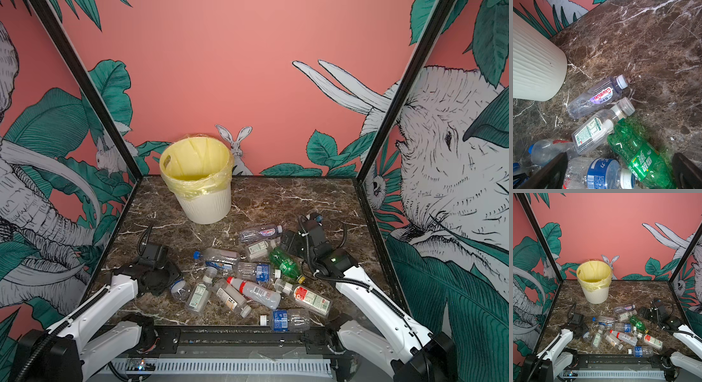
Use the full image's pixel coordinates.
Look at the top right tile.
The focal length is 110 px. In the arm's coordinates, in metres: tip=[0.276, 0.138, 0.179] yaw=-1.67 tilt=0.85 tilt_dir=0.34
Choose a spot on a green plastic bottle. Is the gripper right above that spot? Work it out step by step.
Green plastic bottle: pixel (639, 152)
Where the gripper would land: (647, 143)
Gap right in the image ~ -0.012 m
Gap up in the image ~ -0.012 m
Image right, in the arm's axes = (cos(yaw), sin(yaw)) = (cos(-1.67), sin(-1.67)) = (-0.099, -0.995)
Image up, in the arm's axes = (-sin(yaw), cos(yaw)) = (0.995, -0.099)
Move = gap right * image right + gap up * image up = -0.012 * (-0.099, -0.995) + (-0.012) * (0.995, -0.099) = (-0.011, 0.013) m
New position = tip + move = (0.276, 0.138) + (-0.011, 0.013) = (0.265, 0.151) m
Distance to move = sqrt((-0.011)**2 + 0.013**2) = 0.017 m
Lined up (within 0.02 m)? 0.017 < 0.02, so yes
